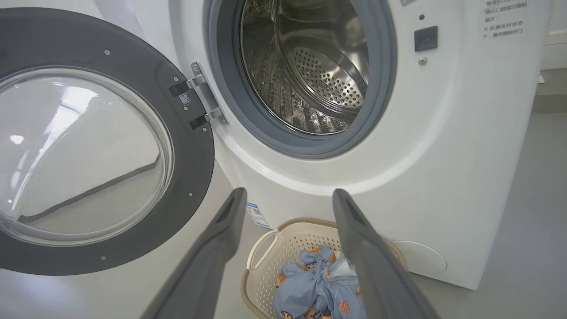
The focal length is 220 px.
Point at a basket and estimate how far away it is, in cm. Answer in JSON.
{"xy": [304, 233], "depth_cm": 52.1}
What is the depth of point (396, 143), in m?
0.309
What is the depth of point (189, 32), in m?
0.392
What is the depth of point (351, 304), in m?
0.360
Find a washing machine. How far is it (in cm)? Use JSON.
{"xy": [416, 95], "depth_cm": 25.8}
